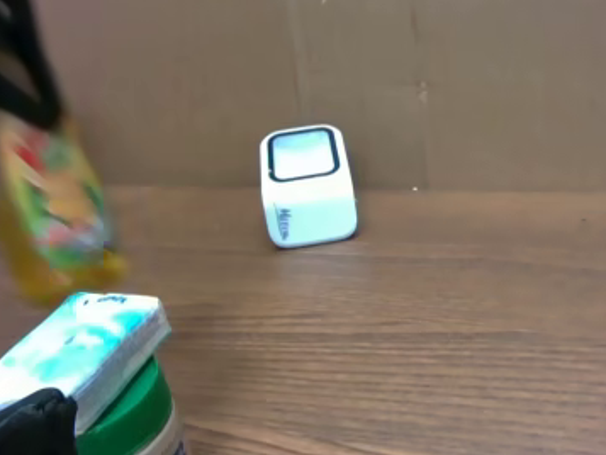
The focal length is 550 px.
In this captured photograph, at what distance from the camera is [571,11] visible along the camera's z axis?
490 mm

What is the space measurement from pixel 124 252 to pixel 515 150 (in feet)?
1.426

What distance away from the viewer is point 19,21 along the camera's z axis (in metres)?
0.279

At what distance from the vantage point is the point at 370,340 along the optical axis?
405mm

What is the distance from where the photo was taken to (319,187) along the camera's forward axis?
53.8 cm

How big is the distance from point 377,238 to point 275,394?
220 mm

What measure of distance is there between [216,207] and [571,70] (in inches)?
16.92

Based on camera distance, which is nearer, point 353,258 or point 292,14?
point 353,258

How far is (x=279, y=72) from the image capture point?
654 mm

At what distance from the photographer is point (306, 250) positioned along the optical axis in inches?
21.61

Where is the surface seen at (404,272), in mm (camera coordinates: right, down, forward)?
(91, 40, 480)

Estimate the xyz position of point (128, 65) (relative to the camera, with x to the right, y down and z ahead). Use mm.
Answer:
(-225, -212, 747)

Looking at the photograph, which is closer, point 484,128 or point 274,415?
point 274,415

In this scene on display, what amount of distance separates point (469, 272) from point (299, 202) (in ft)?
0.576

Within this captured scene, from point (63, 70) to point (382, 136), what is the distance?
46.7cm

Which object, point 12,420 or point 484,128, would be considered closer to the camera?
point 12,420

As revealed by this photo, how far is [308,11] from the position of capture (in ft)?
1.985

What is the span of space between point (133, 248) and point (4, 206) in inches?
12.34

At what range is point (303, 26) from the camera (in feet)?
2.021

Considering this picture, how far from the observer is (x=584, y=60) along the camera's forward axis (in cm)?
50.3

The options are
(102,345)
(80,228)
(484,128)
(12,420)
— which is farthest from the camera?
(484,128)

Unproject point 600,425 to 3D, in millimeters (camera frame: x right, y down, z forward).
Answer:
(169, 113, 296)

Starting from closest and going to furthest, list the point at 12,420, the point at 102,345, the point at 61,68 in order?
the point at 12,420
the point at 102,345
the point at 61,68
